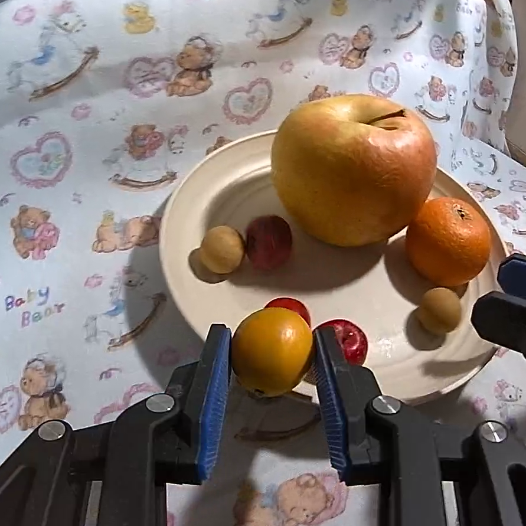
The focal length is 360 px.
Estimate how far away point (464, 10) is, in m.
0.267
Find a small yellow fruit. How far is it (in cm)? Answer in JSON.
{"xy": [222, 251], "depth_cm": 17.7}
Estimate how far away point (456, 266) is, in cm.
17.2
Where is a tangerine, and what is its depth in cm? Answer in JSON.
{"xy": [448, 243], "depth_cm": 17.1}
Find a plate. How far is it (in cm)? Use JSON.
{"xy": [369, 286], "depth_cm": 18.9}
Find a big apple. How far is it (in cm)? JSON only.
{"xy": [353, 163], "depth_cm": 15.4}
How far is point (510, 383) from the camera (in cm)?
15.4
